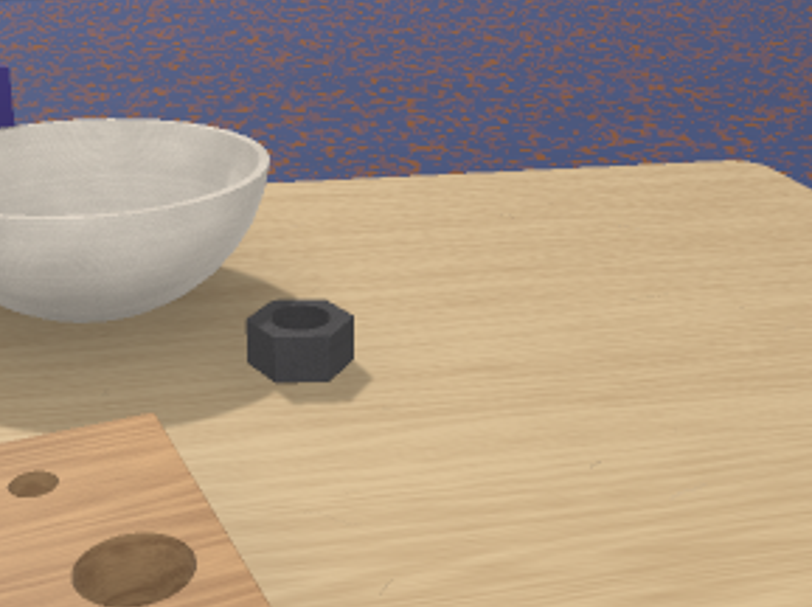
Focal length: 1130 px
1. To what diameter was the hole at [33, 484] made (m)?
0.01
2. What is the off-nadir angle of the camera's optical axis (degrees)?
67
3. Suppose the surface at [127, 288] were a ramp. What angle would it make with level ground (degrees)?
54
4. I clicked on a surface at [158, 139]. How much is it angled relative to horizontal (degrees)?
77
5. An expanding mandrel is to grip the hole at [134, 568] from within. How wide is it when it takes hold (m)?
0.02
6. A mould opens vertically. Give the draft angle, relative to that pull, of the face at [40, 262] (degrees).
21
